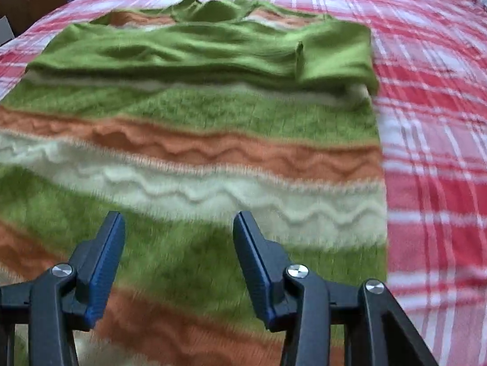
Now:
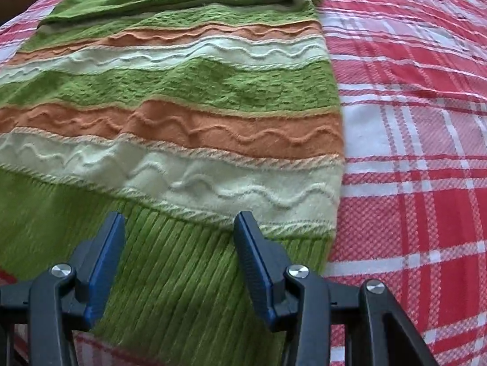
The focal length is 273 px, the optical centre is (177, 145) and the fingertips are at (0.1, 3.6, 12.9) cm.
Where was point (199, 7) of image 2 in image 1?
[221, 87]
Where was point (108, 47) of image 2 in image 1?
[92, 145]
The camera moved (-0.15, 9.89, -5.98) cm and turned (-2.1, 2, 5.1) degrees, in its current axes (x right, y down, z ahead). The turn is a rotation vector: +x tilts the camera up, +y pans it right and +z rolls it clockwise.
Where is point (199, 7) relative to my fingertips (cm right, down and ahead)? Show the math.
Match in image 1: (221, 87)
Lens distortion: too large to triangulate
Estimated depth ≈ 28.4 cm
Right of the camera ≈ 2.6 cm
Down from the camera ≈ -15.9 cm
Offset = (right, down, depth) − fingertips = (2.6, -15.9, 28.4) − (0.1, 3.6, 12.9) = (2.5, -19.5, 15.5) cm
Between the fingers? no
